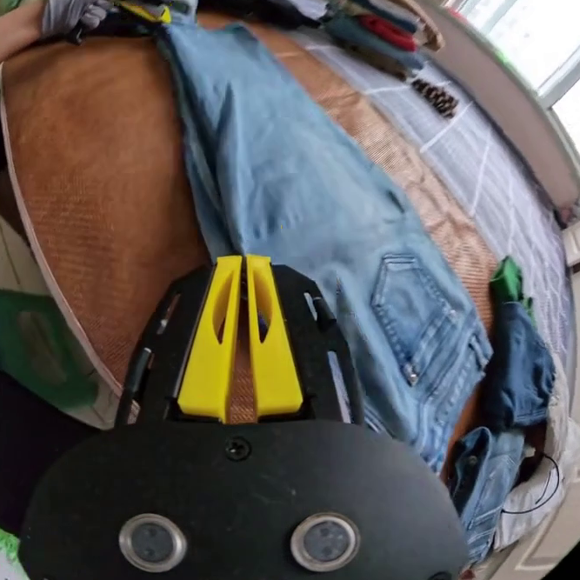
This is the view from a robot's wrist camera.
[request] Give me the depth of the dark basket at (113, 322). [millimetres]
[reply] I don't see the dark basket anywhere in the frame.
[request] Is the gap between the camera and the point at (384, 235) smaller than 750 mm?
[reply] Yes
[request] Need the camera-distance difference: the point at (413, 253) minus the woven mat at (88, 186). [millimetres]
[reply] by 219 mm
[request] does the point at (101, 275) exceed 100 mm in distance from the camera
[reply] Yes
